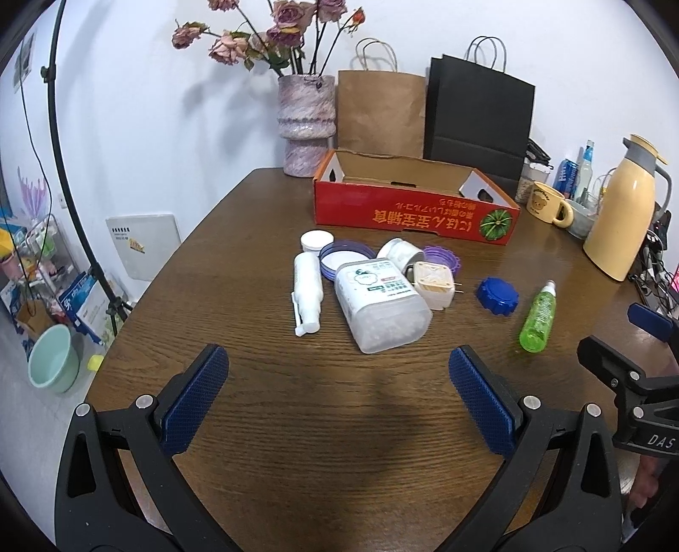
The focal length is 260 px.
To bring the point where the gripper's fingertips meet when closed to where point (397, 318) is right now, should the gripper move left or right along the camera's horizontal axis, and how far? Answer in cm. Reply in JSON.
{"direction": "right", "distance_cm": 4.7}

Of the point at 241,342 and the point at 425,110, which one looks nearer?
the point at 241,342

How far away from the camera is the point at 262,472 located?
5.17 inches

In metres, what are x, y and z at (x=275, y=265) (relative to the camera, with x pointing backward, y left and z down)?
(-0.310, 0.075, -0.004)

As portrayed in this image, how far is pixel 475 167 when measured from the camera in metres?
0.512

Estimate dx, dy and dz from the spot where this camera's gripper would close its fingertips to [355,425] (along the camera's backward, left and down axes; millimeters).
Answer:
(-35, -14, 78)

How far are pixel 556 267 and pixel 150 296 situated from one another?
611 mm

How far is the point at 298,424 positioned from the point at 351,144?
0.573m

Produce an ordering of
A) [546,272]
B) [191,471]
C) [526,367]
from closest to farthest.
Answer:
[191,471]
[526,367]
[546,272]

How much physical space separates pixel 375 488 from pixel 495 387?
0.122m

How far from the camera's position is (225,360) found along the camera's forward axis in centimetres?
10.3

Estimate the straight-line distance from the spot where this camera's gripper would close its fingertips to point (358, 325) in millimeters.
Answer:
72

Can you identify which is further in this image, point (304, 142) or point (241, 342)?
point (304, 142)

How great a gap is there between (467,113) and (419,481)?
0.621 m

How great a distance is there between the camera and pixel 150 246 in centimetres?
83.1

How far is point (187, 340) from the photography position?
213 millimetres

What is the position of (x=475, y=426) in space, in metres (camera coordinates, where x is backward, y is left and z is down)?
(-0.157, -0.109, 0.124)

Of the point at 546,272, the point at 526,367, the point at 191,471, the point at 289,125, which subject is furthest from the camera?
the point at 289,125

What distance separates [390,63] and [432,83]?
118 mm

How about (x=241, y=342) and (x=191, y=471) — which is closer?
(x=191, y=471)

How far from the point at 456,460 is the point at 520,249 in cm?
37.2

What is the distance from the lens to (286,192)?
19.59 inches

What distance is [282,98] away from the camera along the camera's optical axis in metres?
0.454

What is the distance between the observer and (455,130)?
470 mm

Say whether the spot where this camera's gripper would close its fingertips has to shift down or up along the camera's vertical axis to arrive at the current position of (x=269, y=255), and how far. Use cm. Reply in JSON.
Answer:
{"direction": "up", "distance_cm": 5.2}

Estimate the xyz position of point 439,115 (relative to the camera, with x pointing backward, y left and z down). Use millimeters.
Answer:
(-456, -217, -326)

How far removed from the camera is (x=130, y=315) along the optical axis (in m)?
0.227
